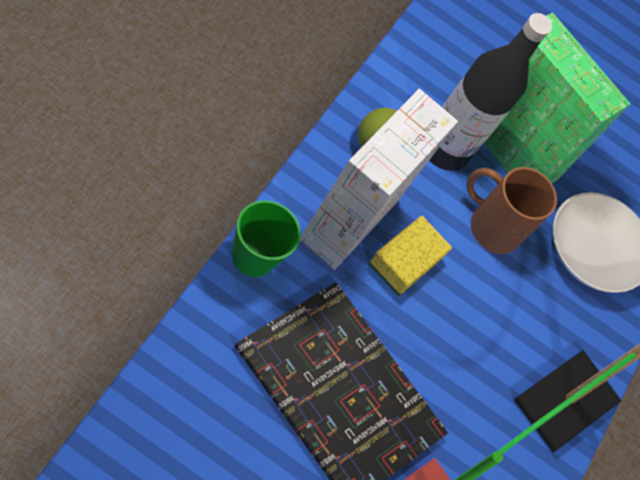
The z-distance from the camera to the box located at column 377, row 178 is 4.7 feet.
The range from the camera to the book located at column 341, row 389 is 5.0 feet.
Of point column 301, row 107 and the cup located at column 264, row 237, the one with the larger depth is point column 301, row 107.
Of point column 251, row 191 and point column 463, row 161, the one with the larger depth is point column 251, row 191.
